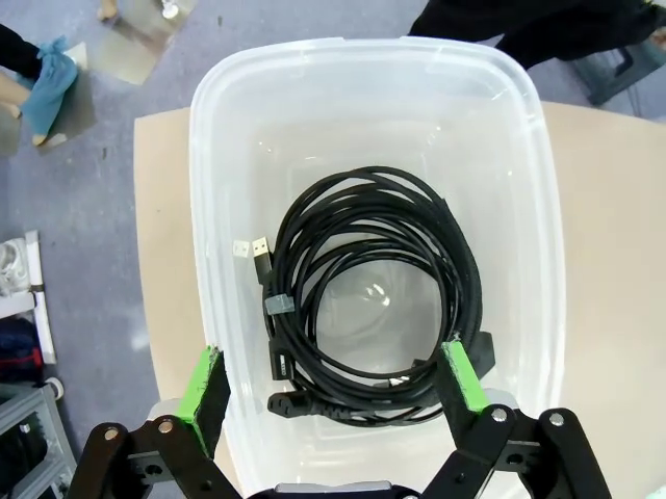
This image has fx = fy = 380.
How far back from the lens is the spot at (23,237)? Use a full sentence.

The distance between the lens and the spot at (23,237) is 1.118 metres.

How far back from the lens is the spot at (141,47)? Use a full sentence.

The distance between the lens and the spot at (141,47) is 1.114 metres.

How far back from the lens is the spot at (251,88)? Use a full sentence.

The distance between the lens and the spot at (251,88) is 0.209 metres.

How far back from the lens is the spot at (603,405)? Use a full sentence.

The distance between the lens and the spot at (603,405) is 0.343 metres.

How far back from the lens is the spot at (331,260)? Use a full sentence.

The distance between the lens and the spot at (331,260) is 0.288 metres.

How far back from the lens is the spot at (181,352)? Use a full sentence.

The distance between the lens and the spot at (181,352) is 0.304 metres.

